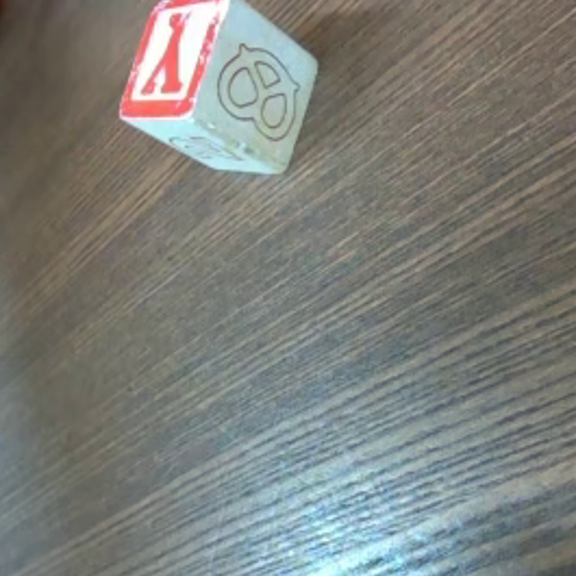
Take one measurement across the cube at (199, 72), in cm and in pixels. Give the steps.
Real size: about 4.1 cm
Edge pixels: (137, 51), (304, 107)
Apparent size = sqrt((304 - 137)^2 + (107 - 51)^2) = 176 px
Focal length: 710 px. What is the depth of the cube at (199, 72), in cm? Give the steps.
Distance from the camera = focal length * real size / apparent size = 710 * 4.1 / 176 = 16.5 cm
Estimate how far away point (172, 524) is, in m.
0.170
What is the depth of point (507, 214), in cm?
13.0
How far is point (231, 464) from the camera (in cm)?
16.2
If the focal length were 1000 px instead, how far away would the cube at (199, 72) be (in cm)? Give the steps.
Distance from the camera = focal length * real size / apparent size = 1000 * 4.1 / 176 = 23.3 cm
